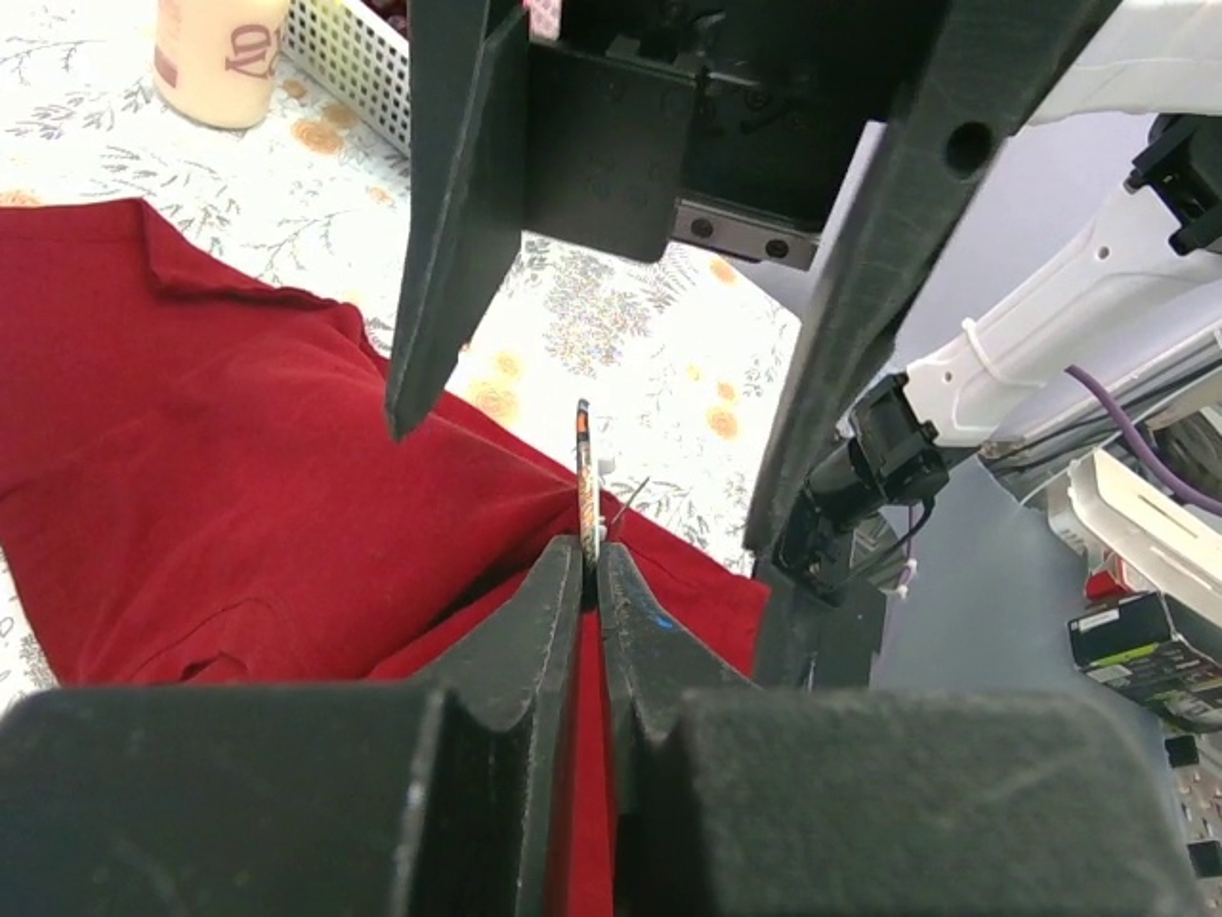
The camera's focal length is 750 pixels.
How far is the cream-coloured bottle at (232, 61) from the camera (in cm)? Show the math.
Real size: about 7.6 cm
Opposite edges: (156, 56), (274, 65)
Apparent size = sqrt((274 - 156)^2 + (65 - 56)^2) = 118 px
Distance from the camera = focal length * real size / apparent size = 750 * 7.6 / 118 = 48.3 cm
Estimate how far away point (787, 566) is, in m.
0.592
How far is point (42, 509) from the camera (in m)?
0.352
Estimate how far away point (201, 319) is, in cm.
44.7
